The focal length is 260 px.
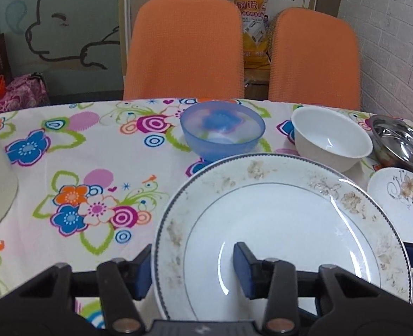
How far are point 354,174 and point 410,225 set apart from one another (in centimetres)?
10.5

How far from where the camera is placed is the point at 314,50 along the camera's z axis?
788mm

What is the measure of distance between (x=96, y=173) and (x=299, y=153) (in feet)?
0.82

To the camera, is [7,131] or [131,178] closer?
[131,178]

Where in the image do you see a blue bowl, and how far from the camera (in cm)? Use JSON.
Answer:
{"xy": [222, 130], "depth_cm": 34.1}

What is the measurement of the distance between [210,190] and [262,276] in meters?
0.08

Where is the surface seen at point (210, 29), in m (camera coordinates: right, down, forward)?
(0.012, -0.422, 0.719)

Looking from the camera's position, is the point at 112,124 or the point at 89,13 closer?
the point at 112,124

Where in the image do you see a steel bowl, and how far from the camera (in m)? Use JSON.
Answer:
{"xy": [405, 145], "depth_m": 0.348}

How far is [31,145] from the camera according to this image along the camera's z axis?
1.047 ft

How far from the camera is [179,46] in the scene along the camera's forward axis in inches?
29.17

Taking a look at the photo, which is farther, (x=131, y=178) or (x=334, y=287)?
(x=131, y=178)

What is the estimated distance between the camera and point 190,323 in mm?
58

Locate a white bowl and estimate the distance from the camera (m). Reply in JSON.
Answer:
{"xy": [331, 137], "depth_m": 0.350}

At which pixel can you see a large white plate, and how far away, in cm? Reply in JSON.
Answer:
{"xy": [285, 219], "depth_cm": 18.2}

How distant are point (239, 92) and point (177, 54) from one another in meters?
0.22

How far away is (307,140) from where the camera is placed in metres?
0.29

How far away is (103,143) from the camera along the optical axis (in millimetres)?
328

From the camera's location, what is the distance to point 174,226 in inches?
5.85

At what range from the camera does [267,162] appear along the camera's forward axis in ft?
0.62

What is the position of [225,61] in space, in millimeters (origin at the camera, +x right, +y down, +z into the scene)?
(58, -324, 751)
